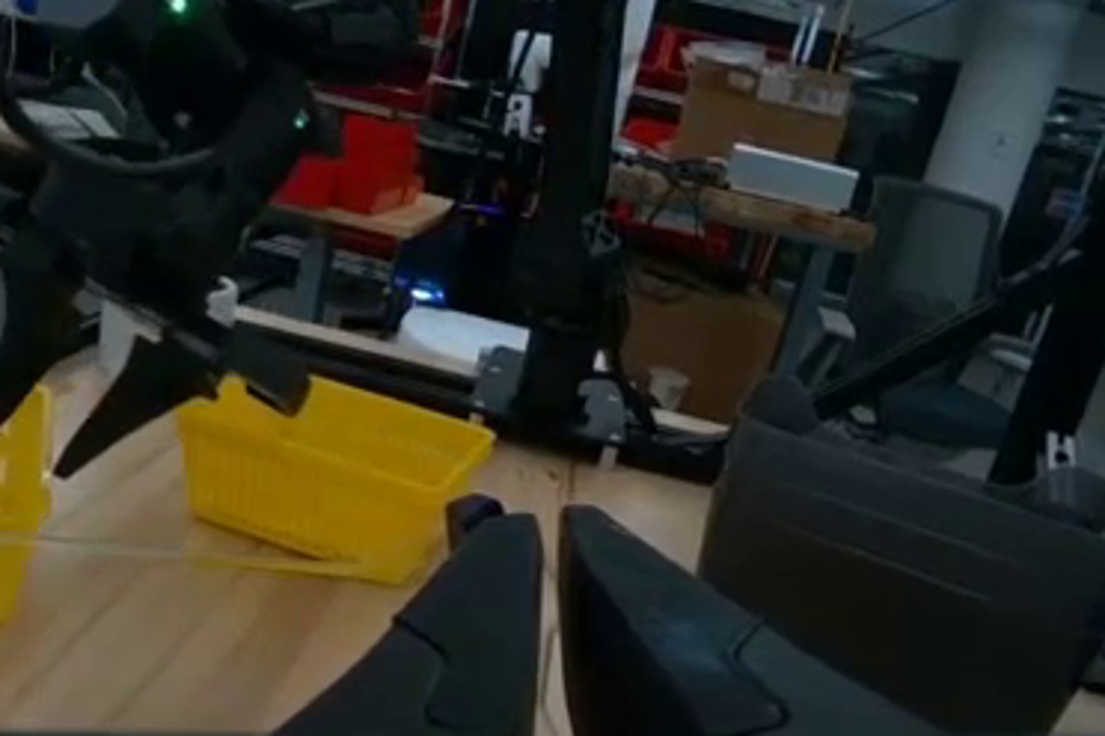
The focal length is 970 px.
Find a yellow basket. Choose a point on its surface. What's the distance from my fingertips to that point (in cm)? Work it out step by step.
Where the fingertips would meet: at (563, 559), depth ~ 11.0 cm
Yellow basket: at (331, 482), depth ~ 49.2 cm
Ahead = object depth - fingertip depth = 49.2 - 11.0 = 38.2 cm
Right of the fingertips ~ -8.3 cm
Down from the fingertips ~ 2.7 cm
Total distance = sqrt(ahead**2 + right**2 + down**2) = sqrt(38.2**2 + (-8.3)**2 + 2.7**2) = 39.2 cm
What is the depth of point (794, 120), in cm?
228.3
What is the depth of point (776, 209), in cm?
215.7
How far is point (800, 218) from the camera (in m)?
2.14
